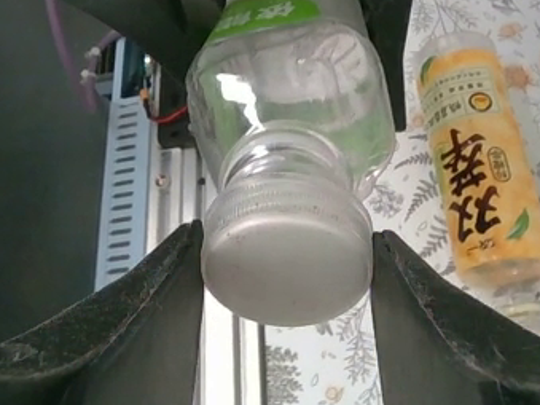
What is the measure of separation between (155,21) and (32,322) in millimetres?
380

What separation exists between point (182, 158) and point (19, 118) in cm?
17.6

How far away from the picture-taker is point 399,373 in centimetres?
11.2

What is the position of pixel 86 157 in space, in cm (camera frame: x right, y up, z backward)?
(-15.9, 4.0, -55.0)

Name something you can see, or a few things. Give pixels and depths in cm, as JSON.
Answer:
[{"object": "white cap", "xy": [287, 244], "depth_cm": 13.3}, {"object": "yellow label", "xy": [483, 173], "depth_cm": 39.2}]

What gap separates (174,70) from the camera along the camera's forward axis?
0.210 metres

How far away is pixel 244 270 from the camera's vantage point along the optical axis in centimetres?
13.8

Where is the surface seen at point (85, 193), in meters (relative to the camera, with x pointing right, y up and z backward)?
(-0.155, 0.008, -0.536)

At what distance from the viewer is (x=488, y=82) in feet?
1.374

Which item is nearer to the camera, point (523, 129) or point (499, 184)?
point (499, 184)

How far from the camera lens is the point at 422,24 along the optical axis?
0.520 metres

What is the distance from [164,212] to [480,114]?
255 mm

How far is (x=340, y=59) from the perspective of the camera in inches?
6.79

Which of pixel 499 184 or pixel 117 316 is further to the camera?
pixel 499 184

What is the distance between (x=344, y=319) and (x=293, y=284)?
311 millimetres

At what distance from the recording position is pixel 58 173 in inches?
21.69

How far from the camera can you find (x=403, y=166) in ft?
1.556

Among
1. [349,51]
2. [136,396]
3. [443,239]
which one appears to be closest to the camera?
[136,396]
